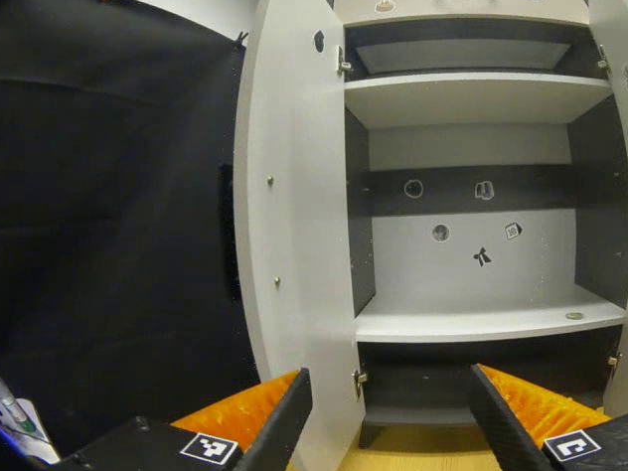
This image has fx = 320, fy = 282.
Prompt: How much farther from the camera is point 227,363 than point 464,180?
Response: Just about 35.1 centimetres.

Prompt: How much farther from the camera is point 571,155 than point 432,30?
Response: Just about 7.9 centimetres.

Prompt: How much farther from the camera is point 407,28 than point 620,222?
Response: Just about 10.1 centimetres.

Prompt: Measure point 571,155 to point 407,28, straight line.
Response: Roughly 47.6 centimetres.

